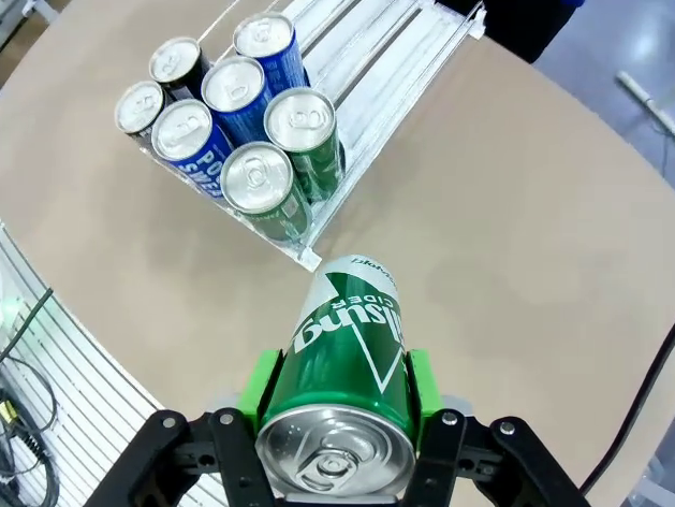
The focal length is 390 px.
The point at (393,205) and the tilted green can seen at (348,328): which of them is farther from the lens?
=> The point at (393,205) is further away.
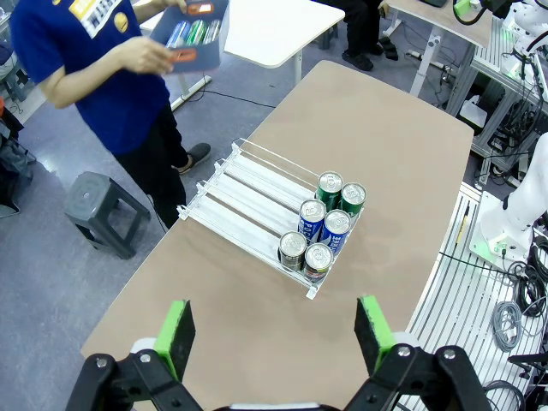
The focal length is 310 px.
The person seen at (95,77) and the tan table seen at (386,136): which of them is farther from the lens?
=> The tan table is further away.
